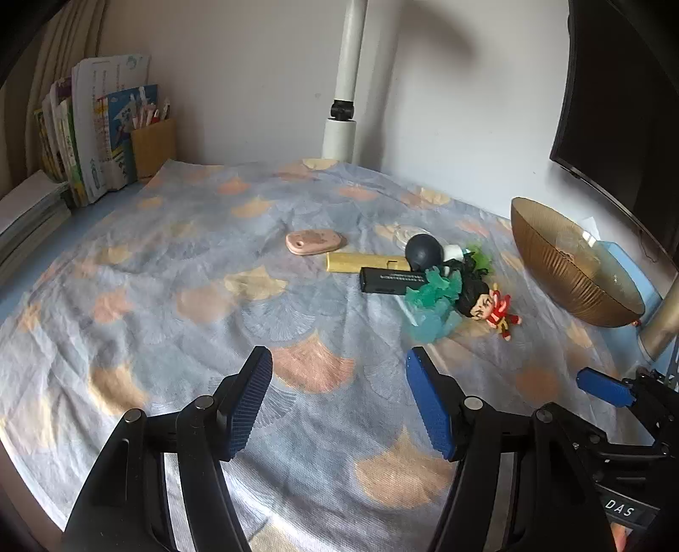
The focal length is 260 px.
Depth estimate for the yellow tube at x=361, y=262, please. (Unit: mm) Return JSON.
Answer: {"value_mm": 241}
Which one's further back, the pink flat case at x=315, y=241 or the yellow pencil box at x=154, y=145? Return JSON.
Answer: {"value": "yellow pencil box"}
What is the distance between the red figurine at x=492, y=308 and the patterned cloth at x=170, y=263, measured point to point in mm? Return JSON.
Answer: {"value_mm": 303}
what depth is the dark ball at x=425, y=252 at
(Unit: mm) Return JSON.
Answer: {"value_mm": 238}
Estimate, in the real 3D scene, the distance from the pink flat case at x=315, y=241 to the yellow tube at x=361, y=262. (Unit: mm) Return JSON.
Answer: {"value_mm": 53}
I want to know how far the white lamp post at x=342, y=119 is from the camera. (Unit: mm) Return JSON.
Answer: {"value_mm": 325}
Find out if the patterned cloth at x=170, y=263 is farther than 100 millimetres from the camera
Return JSON.
Answer: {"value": true}
Guess how far the spot at x=521, y=337 is from the lens. (Unit: mm) Return JSON.
Answer: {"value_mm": 199}
